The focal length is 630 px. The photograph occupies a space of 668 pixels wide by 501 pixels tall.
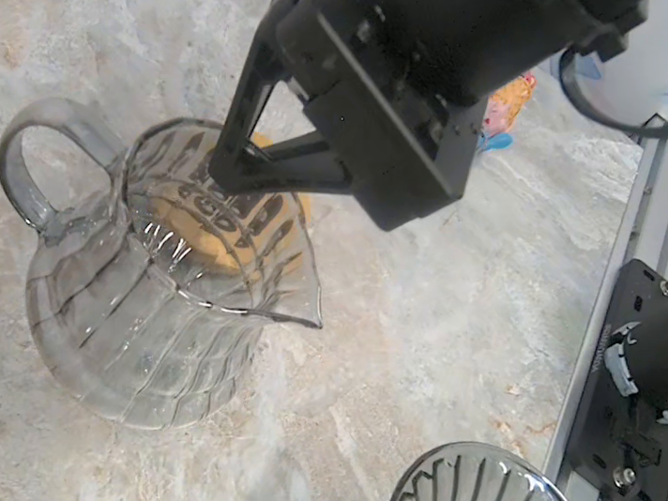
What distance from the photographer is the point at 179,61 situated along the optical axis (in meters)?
0.46

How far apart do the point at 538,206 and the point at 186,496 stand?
372mm

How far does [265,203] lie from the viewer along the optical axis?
10.46 inches

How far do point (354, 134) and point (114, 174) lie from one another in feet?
0.31

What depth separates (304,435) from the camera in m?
0.35

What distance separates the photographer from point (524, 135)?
59.5 cm

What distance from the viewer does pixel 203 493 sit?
0.30 m

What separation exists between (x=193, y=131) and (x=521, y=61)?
0.12 meters

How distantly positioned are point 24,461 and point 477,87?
243mm

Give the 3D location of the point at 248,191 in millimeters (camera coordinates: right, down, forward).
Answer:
(-36, -20, 253)

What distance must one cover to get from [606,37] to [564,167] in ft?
1.39

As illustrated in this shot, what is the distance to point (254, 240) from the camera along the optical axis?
0.852 feet

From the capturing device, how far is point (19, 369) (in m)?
0.29

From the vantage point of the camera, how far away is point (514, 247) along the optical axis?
1.685 ft

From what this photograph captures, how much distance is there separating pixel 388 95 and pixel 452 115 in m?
0.03

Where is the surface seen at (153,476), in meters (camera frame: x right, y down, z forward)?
(-0.092, 0.107, 0.298)

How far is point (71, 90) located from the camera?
40.3cm

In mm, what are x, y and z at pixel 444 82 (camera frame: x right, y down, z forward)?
(28, -43, 193)
